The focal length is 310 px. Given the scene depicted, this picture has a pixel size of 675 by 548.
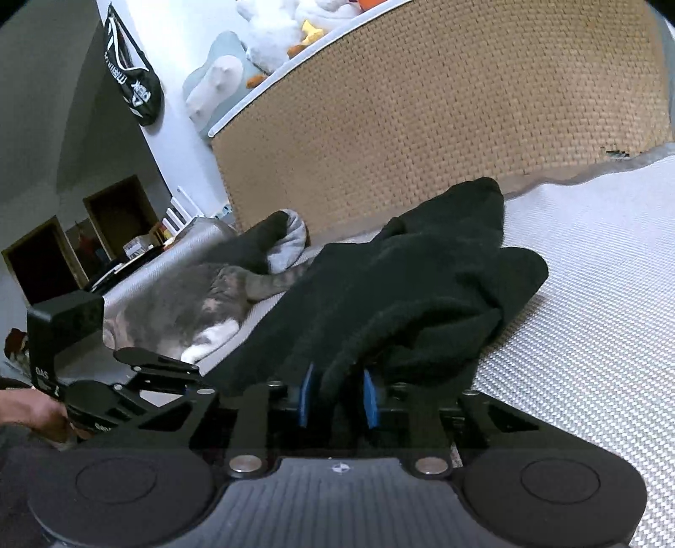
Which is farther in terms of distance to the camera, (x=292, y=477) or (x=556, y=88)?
(x=556, y=88)

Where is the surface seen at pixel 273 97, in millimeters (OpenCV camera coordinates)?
(-162, -482, 631)

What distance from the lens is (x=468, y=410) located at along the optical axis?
78mm

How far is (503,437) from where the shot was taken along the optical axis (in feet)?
0.207

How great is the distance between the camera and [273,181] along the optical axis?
0.733m

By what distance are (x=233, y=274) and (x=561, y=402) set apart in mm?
518

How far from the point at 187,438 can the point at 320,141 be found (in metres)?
0.665

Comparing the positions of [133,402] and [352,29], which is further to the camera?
[352,29]

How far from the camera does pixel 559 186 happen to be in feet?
1.163

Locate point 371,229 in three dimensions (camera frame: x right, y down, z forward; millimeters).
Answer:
(58, -134, 597)

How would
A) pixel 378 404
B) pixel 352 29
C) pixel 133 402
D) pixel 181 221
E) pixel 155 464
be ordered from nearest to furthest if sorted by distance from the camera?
pixel 155 464
pixel 378 404
pixel 133 402
pixel 352 29
pixel 181 221

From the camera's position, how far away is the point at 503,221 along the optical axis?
0.365 metres

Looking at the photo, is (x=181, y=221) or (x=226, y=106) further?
(x=181, y=221)

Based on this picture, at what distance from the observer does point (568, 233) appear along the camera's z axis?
0.892ft

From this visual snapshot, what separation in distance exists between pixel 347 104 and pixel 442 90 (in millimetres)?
197

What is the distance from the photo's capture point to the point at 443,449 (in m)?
0.062

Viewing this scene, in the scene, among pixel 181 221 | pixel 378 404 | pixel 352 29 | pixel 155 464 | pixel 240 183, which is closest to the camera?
pixel 155 464

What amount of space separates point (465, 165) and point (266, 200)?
1.664 ft

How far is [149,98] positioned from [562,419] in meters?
1.249

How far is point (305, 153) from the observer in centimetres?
64.7

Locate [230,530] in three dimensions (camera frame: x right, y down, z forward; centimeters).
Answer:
(-1.8, 3.8, 3.9)

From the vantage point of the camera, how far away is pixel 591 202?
285 mm

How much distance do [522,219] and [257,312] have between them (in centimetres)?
41.8
